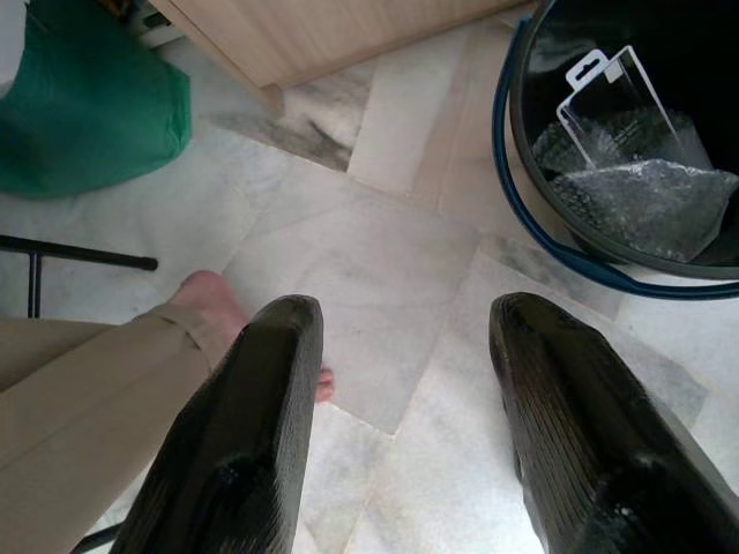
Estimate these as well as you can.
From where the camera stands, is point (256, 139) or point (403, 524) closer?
point (403, 524)
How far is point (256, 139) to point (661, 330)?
67.2 centimetres
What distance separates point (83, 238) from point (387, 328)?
61.7 centimetres
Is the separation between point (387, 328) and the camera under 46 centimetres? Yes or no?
no
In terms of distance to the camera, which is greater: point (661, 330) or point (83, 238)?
point (83, 238)
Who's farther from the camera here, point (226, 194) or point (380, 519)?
point (226, 194)
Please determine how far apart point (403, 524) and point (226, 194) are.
58.4 centimetres
